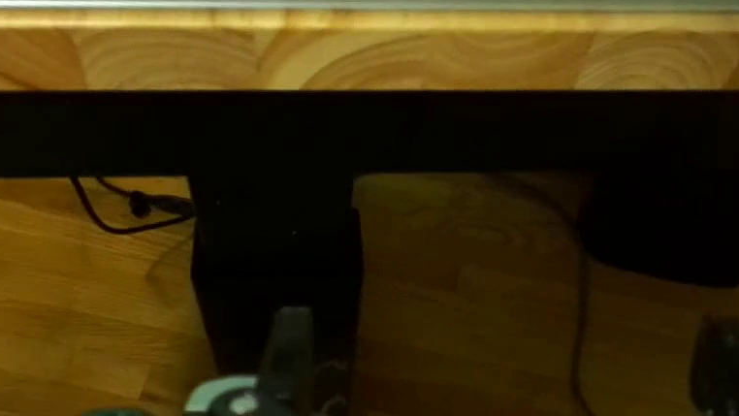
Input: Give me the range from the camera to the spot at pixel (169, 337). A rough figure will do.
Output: About 1.07 m.
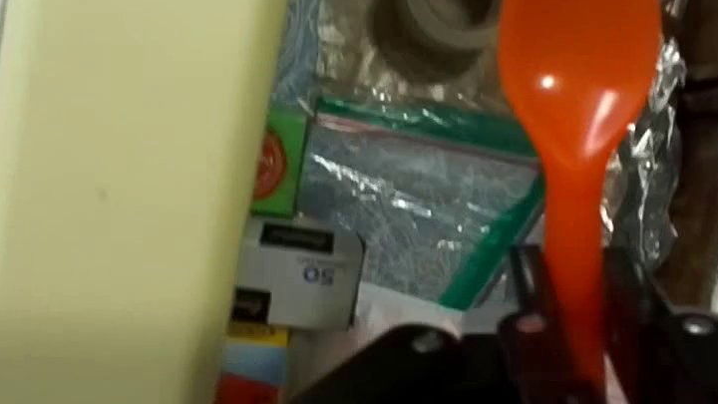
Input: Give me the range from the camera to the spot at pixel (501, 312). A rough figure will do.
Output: About 0.38 m.
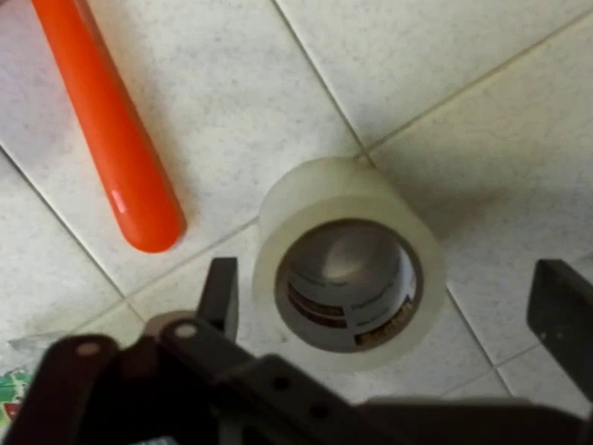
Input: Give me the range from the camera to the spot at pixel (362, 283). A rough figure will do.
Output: About 0.20 m.
